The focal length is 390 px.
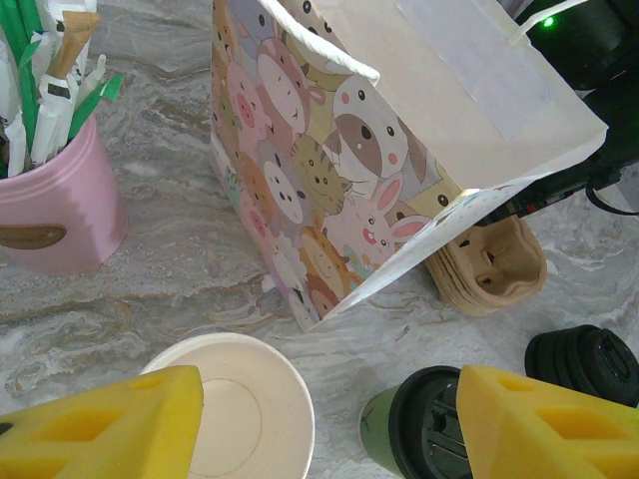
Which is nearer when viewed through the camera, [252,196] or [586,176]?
[586,176]

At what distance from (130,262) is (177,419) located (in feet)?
1.06

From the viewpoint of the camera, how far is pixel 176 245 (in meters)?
0.38

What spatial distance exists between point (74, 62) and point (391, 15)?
0.680 feet

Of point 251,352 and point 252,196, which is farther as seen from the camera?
point 252,196

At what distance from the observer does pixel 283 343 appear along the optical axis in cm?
37.5

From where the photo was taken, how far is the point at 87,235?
0.31 meters

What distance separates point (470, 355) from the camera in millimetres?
426

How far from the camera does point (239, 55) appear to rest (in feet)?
0.81

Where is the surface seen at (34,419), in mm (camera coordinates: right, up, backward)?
(-49, -30, -66)

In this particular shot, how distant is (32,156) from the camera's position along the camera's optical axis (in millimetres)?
217

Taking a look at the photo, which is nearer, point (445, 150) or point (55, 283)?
point (445, 150)

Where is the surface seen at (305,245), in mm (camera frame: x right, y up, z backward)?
(-14, -4, -290)

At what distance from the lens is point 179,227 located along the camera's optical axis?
1.285ft

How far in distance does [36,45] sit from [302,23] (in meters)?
0.12

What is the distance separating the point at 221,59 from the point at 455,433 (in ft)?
1.01

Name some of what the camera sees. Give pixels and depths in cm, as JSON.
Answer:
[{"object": "glossy pink cup", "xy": [55, 215], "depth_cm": 26.2}]

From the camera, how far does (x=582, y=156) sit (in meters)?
0.20
